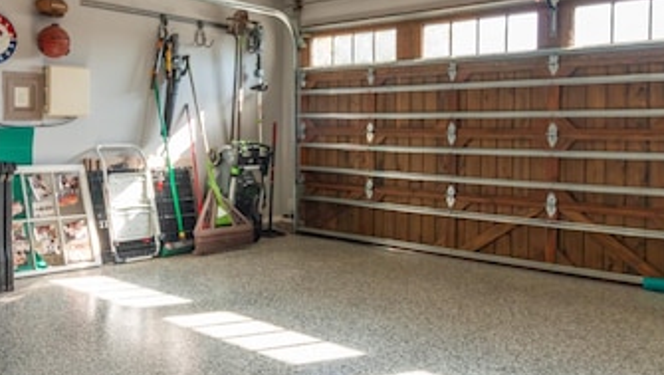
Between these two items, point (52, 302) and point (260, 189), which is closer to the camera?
point (52, 302)

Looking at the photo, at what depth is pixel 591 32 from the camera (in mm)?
5745

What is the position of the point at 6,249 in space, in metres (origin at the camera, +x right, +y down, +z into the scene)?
(-2.32, 0.44, 4.41)

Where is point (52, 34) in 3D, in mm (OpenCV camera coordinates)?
(-2351, -1285, 5170)

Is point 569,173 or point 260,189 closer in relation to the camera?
point 569,173

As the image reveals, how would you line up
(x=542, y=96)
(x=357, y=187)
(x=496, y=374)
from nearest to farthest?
1. (x=496, y=374)
2. (x=542, y=96)
3. (x=357, y=187)

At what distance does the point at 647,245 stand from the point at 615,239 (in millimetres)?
225

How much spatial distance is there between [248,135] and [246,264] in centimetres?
205

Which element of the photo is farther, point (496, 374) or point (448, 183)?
point (448, 183)

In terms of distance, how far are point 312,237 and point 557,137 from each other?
2.82 m

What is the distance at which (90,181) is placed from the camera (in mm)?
5546

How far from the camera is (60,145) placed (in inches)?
215

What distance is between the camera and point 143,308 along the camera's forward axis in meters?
4.25

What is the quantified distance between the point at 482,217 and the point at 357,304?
2162mm

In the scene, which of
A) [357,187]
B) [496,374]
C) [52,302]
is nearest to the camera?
[496,374]

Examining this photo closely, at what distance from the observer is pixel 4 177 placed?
173 inches

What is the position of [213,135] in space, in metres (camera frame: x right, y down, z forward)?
(-1.29, -0.56, 6.92)

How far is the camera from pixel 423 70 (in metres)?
6.64

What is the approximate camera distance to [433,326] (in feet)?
13.7

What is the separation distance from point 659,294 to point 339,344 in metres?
2.89

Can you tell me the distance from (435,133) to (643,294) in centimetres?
225

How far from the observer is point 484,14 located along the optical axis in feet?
20.6

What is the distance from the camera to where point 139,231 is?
587 centimetres
